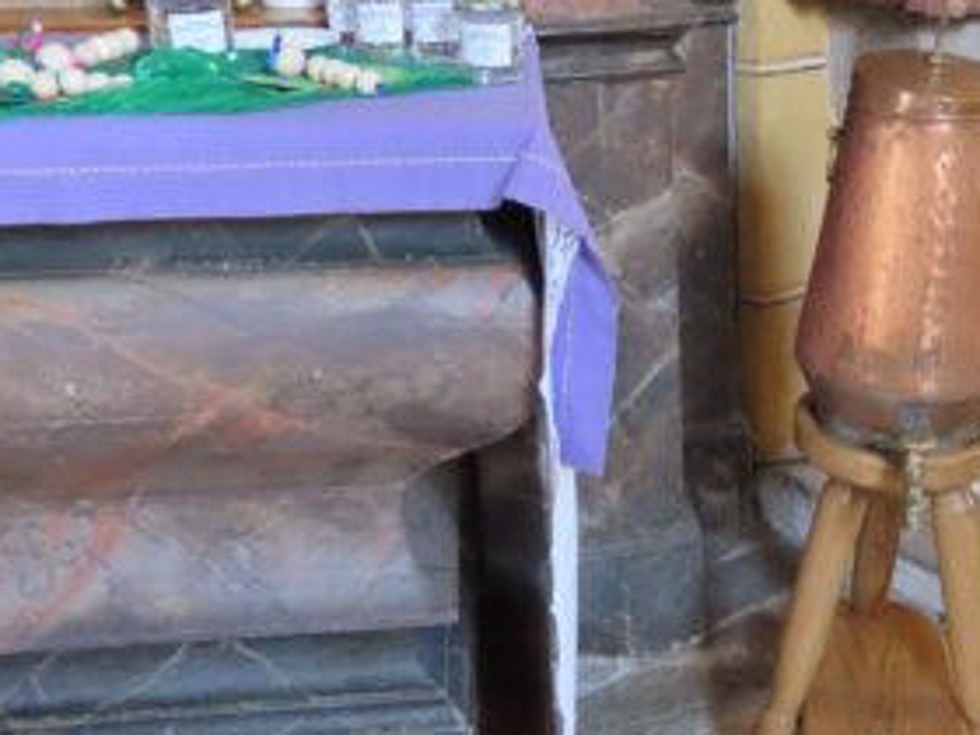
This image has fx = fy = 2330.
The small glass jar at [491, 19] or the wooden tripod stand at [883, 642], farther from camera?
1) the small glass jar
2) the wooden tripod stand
2
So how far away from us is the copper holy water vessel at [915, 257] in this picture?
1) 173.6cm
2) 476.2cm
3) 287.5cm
3
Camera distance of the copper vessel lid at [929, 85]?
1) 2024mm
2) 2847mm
2
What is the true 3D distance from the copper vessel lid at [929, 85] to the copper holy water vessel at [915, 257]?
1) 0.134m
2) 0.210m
2
